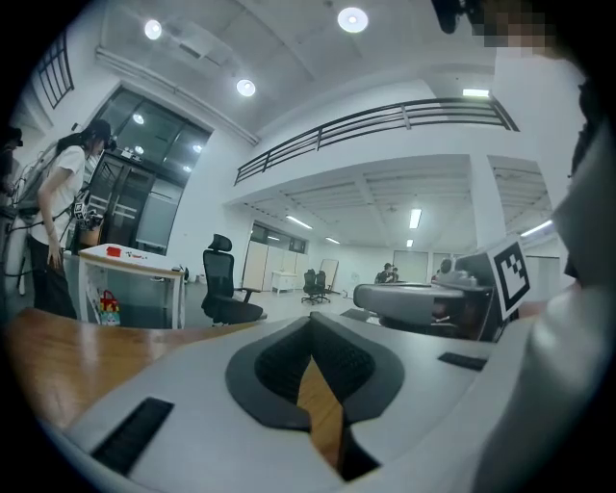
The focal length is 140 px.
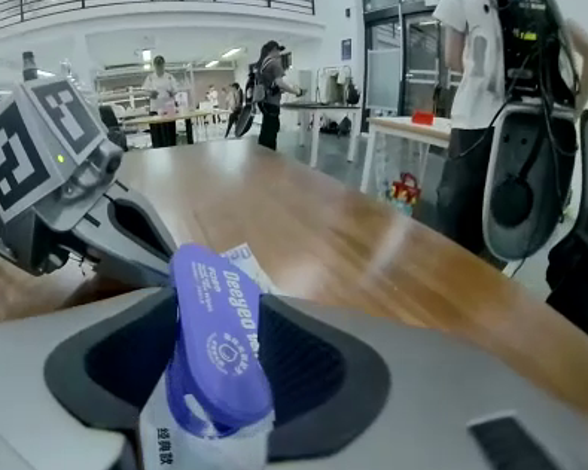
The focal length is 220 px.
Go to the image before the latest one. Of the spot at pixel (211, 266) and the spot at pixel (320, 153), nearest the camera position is the spot at pixel (211, 266).
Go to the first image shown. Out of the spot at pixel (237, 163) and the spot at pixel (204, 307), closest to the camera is the spot at pixel (204, 307).
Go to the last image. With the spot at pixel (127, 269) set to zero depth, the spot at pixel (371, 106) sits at 13ft.
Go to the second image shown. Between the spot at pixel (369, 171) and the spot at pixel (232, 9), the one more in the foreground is the spot at pixel (369, 171).
